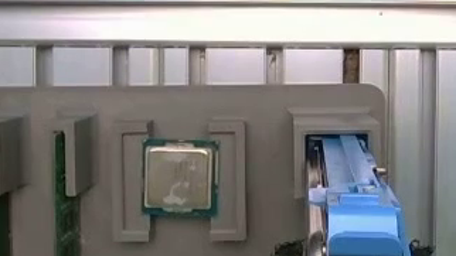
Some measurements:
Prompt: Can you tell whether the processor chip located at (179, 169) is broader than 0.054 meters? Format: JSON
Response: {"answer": false}

